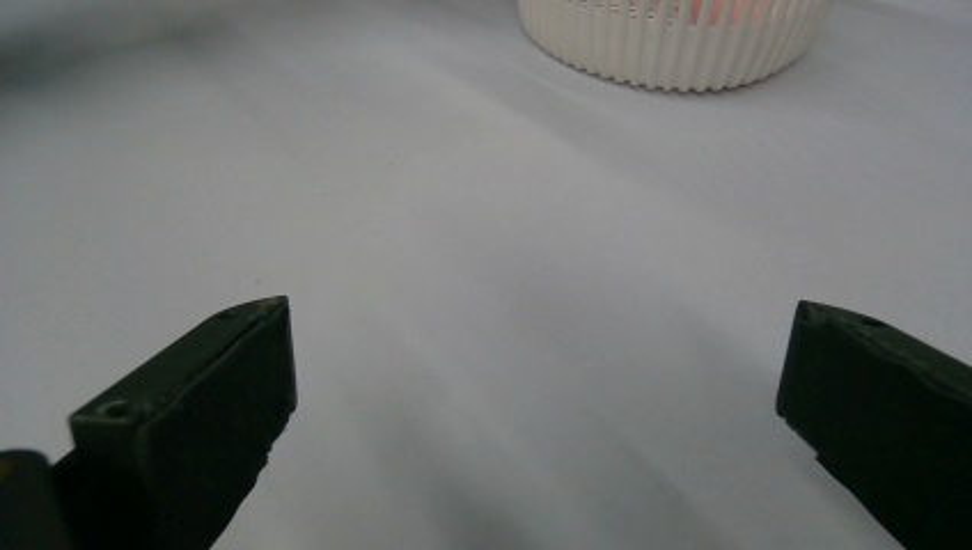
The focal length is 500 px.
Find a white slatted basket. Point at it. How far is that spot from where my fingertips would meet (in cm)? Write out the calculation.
Where the fingertips would meet: pixel (524, 303), depth ≈ 11.2 cm
White slatted basket: pixel (670, 44), depth ≈ 20.4 cm
Ahead = object depth - fingertip depth = 20.4 - 11.2 = 9.2 cm
Right of the fingertips ≈ 6.7 cm
Down from the fingertips ≈ -10.1 cm
Total distance = sqrt(ahead^2 + right^2 + down^2) = sqrt(9.2^2 + 6.7^2 + (-10.1)^2) = 15.2 cm
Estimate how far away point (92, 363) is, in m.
0.160
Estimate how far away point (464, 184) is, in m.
0.197
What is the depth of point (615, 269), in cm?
16.3
